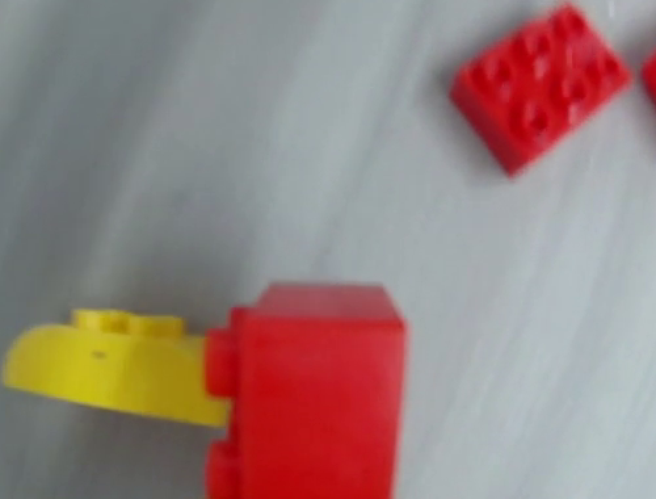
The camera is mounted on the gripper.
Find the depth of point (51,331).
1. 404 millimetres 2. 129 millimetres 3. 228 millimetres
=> 2
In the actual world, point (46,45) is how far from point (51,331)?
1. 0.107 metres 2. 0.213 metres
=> 1
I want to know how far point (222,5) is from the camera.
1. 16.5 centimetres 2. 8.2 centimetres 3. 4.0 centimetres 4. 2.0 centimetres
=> 1
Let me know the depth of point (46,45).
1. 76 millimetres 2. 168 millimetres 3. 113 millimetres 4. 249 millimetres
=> 2
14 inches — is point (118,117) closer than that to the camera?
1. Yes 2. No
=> 1
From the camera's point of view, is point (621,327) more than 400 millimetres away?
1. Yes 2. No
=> 2
